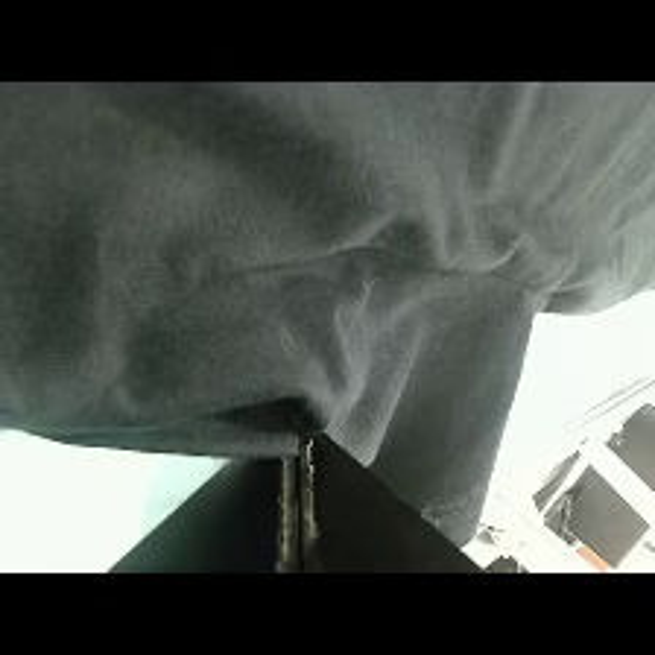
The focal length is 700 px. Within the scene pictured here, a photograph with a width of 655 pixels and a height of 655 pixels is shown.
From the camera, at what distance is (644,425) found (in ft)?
1.979

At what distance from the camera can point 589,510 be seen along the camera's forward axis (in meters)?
0.596

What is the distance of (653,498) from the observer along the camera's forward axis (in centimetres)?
55.0

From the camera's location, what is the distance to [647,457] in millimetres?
590
